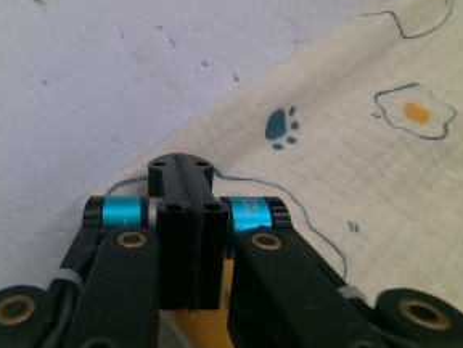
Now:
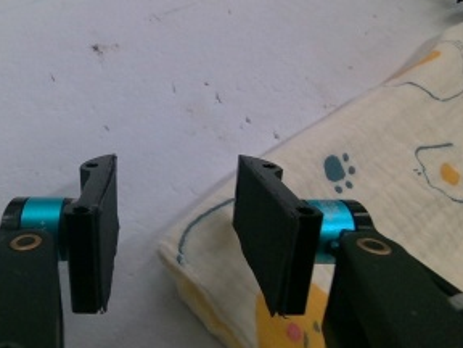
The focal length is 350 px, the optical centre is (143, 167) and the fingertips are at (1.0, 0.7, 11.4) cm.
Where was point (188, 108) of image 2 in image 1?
[137, 55]
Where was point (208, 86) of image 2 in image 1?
[161, 29]
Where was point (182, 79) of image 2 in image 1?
[132, 24]
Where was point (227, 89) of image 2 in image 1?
[183, 31]
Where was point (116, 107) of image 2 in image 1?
[56, 59]
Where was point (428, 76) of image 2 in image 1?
[409, 6]
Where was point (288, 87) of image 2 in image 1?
[255, 24]
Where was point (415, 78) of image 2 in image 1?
[397, 6]
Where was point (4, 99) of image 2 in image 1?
out of view
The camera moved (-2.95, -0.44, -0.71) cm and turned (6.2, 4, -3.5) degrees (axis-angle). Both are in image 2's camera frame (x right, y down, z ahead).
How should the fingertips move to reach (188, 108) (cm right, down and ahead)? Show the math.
Match in image 1: (137, 55)
Lens distortion: small
Corrected for the turn = (137, 55) rotated by (-6.2, -4, 3.5) degrees = (119, 94)
Parallax in x = 119 - 188 = -69 px
Pixels from centre = 119 - 143 = -24 px
Depth = (focal length · move right - pixels from centre · move ahead) / parallax = (350 · (-2.95) - (-24) · (-0.71)) / (-69) = (-1032.5 - 17.04) / (-69) = -1049.54 / (-69) = 15.2 cm
Right of the camera = (x - centre x) · depth / focal length = (188 - 143) · 15.2 / 350 = 2.0 cm
Down from the camera = (y - centre y) · depth / focal length = (108 - 167) · 15.2 / 350 = -2.6 cm
Offset = (right, down, depth) - fingertips = (2.0, -2.6, 15.2) - (1.0, 0.7, 11.4) = (1.0, -3.3, 3.8) cm
Between the fingers? no
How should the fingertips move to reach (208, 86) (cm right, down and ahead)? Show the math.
Match in image 1: (161, 29)
Lens distortion: small
Corrected for the turn = (161, 29) rotated by (-6.2, -4, 3.5) degrees = (143, 72)
Parallax in x = 143 - 208 = -65 px
Pixels from centre = 143 - 143 = 0 px
Depth = (focal length · move right - pixels from centre · move ahead) / parallax = (350 · (-2.95) - 0 · (-0.71)) / (-65) = (-1032.5 - 0) / (-65) = -1032.5 / (-65) = 15.9 cm
Right of the camera = (x - centre x) · depth / focal length = (208 - 143) · 15.9 / 350 = 3.0 cm
Down from the camera = (y - centre y) · depth / focal length = (86 - 167) · 15.9 / 350 = -3.7 cm
Offset = (right, down, depth) - fingertips = (3.0, -3.7, 15.9) - (1.0, 0.7, 11.4) = (2.0, -4.4, 4.5) cm
Between the fingers? no
